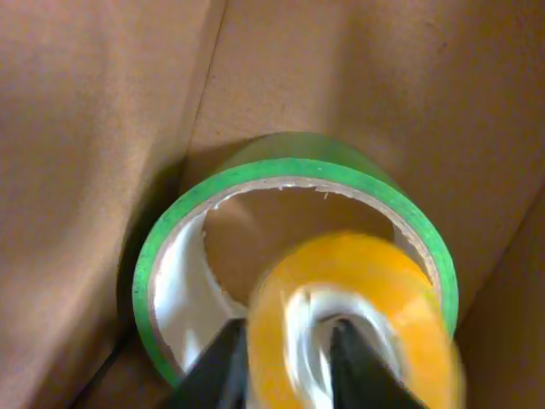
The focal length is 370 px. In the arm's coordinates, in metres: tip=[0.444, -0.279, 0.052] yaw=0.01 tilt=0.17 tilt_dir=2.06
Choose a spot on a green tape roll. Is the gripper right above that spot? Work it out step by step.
Green tape roll: at (292, 159)
Going straight down, the gripper lands at: (303, 248)
Error right in the picture ≈ -0.001 m
Error up in the picture ≈ 0.046 m
Picture right, in the arm's axes = (cos(yaw), sin(yaw)) = (cos(0.01), sin(0.01)) = (1.000, 0.010)
Picture up, in the arm's axes = (-sin(yaw), cos(yaw)) = (-0.010, 1.000)
Move = error right × picture right + error up × picture up = -0.001 × (1.000, 0.010) + 0.046 × (-0.010, 1.000) = (-0.001, 0.046) m
Target = tip + move = (0.444, -0.279) + (-0.001, 0.046) = (0.443, -0.233) m
Distance to move = √((-0.001)² + 0.046²) = 0.046 m
Lined up (within 0.02 m)? 0.046 ≥ 0.02, so no
